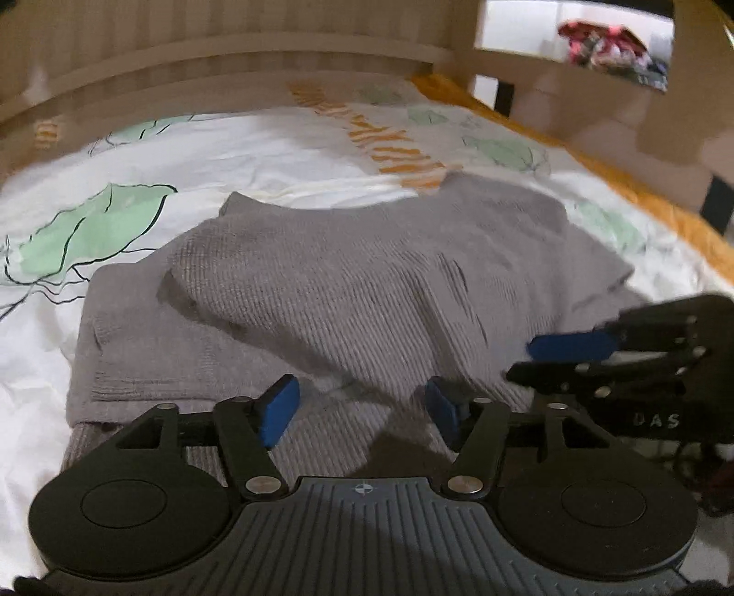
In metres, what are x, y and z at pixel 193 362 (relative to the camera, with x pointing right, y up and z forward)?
(-0.079, -0.027, 0.145)

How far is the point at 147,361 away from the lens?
0.457ft

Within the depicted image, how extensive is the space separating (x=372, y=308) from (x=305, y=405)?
2.18 inches

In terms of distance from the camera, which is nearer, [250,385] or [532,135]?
[250,385]

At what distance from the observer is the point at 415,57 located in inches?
37.88

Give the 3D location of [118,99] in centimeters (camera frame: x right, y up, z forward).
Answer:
(-76.4, 64.6, 70.7)

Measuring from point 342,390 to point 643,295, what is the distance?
285 millimetres

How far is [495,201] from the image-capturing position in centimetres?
25.4

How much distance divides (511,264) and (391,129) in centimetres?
46.3

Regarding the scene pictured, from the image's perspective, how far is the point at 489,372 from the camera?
5.95 inches

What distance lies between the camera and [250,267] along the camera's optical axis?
6.73 inches

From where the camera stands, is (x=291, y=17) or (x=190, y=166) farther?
(x=291, y=17)

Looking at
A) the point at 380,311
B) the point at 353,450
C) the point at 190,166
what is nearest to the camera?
the point at 353,450

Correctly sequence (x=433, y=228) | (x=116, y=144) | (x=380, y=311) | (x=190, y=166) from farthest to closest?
(x=116, y=144)
(x=190, y=166)
(x=433, y=228)
(x=380, y=311)

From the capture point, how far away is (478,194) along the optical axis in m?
0.265

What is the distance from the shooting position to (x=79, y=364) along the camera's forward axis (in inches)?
5.26

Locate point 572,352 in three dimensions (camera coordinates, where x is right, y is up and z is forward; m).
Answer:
(0.116, -0.026, 0.161)

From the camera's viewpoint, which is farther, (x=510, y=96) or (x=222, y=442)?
(x=510, y=96)

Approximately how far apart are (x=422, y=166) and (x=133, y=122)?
0.751 metres

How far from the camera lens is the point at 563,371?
0.141 metres

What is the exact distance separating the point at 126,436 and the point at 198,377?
7.1cm

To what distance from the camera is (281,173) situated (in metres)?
0.383

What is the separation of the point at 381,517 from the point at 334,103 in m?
0.907
